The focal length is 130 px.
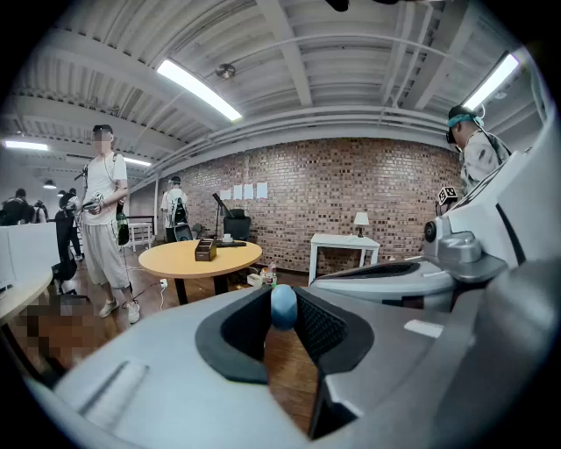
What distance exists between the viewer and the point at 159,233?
387.8 cm

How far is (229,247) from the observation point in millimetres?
1164

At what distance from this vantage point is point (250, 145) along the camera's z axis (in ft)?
8.248

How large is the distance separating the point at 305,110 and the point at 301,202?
4.763ft

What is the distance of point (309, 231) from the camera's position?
7.179ft

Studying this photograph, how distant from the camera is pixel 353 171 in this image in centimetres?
191.7

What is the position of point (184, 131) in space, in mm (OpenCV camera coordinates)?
(-2304, -2188, 2415)

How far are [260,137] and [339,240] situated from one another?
7.994 ft

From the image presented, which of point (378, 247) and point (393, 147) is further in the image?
point (393, 147)

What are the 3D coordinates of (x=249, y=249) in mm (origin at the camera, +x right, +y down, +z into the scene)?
(-270, 242, 1142)

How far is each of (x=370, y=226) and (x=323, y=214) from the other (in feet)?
2.566

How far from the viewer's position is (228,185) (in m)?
2.725

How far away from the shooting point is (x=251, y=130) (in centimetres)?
210.3

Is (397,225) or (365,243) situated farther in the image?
(397,225)

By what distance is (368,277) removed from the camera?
0.259ft

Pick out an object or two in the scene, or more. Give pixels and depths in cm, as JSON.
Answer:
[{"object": "blue-grey utility knife", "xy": [282, 308], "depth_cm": 8.6}]

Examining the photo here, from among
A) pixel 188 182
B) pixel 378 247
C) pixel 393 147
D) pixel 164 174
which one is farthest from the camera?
pixel 164 174

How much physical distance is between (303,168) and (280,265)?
178.4cm
